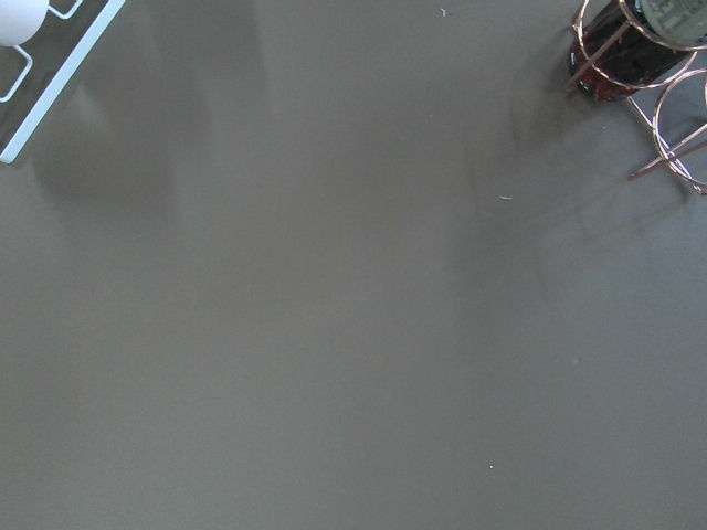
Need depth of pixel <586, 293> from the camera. Roughly 41.0 cm
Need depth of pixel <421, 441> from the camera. Roughly 40.6 cm
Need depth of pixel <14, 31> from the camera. Roughly 34.4 cm
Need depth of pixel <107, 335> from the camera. Roughly 41.7 cm
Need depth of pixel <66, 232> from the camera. Roughly 42.3 cm
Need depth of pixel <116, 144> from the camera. Roughly 42.7 cm
